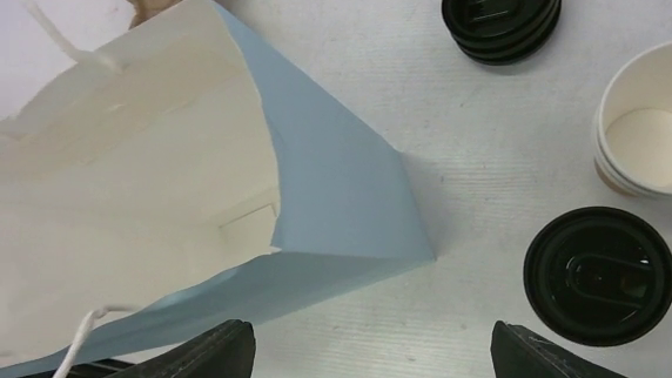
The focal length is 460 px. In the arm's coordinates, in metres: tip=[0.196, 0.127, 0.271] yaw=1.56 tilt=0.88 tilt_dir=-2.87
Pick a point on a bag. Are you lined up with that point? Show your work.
Bag: pixel (189, 182)
Spot straight below the gripper: (469, 257)
Error right in the image ≈ -0.194 m
Error up in the image ≈ 0.059 m
Image right, in the arm's axes = (cos(yaw), sin(yaw)) = (cos(1.56), sin(1.56)) = (0.011, 1.000)
Image up, in the arm's axes = (-sin(yaw), cos(yaw)) = (-1.000, 0.011)
Move = error right × image right + error up × image up = -0.194 × (0.011, 1.000) + 0.059 × (-1.000, 0.011) = (-0.061, -0.193) m
Target = tip + move = (0.196, 0.127) + (-0.061, -0.193) = (0.135, -0.066) m
Distance to move = √((-0.061)² + (-0.193)²) = 0.202 m
Lined up (within 0.02 m)? 0.202 ≥ 0.02, so no
